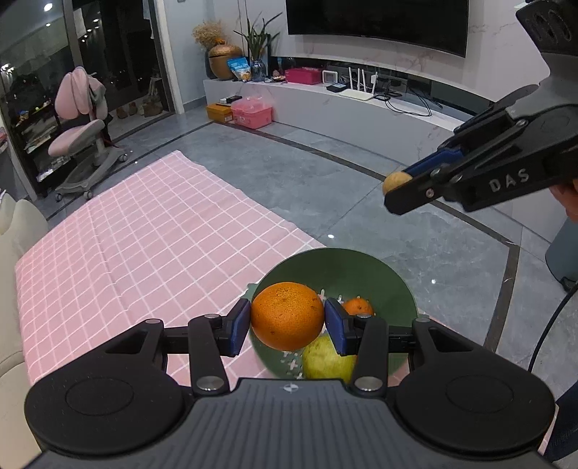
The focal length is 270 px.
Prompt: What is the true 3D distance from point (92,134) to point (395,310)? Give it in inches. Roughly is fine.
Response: 81 in

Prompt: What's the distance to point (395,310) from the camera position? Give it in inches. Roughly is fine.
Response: 13 in

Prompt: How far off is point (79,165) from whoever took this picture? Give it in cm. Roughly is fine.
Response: 168 cm

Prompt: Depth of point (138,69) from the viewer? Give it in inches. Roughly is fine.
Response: 103 in

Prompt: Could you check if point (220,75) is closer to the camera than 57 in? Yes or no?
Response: no

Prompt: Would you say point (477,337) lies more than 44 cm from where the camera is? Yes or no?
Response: yes

